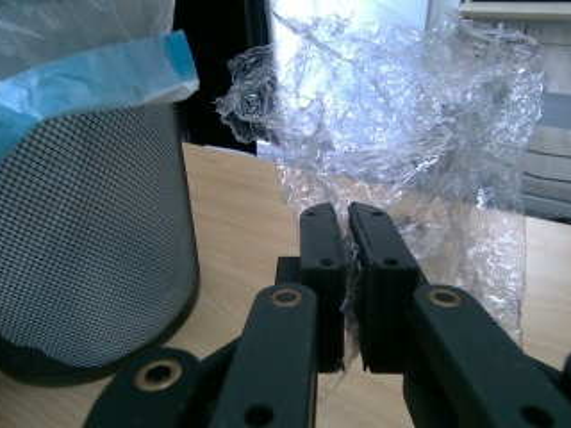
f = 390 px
1. I'd like to know which is nearer the camera: point column 18, row 216 or point column 120, row 91.
Point column 120, row 91.
2. Point column 154, row 195: more than 0.13 metres from the lens or not? Return a boolean.
True
3. What is the Euclidean distance between point column 120, row 91 and point column 61, row 102?
0.038 metres.
